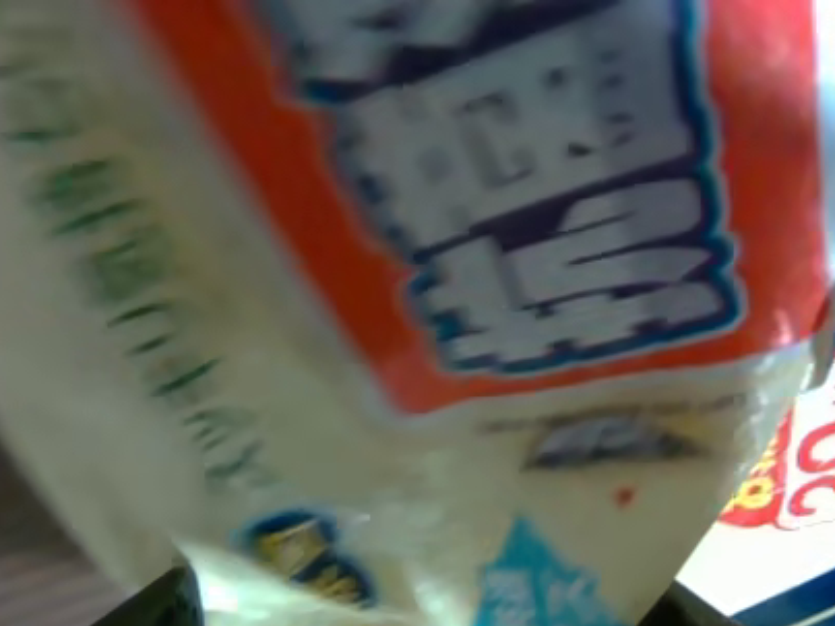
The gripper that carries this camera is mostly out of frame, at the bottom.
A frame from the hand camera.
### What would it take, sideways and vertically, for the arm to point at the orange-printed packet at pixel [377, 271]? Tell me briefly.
2 mm left and 55 mm up in the gripper's frame.

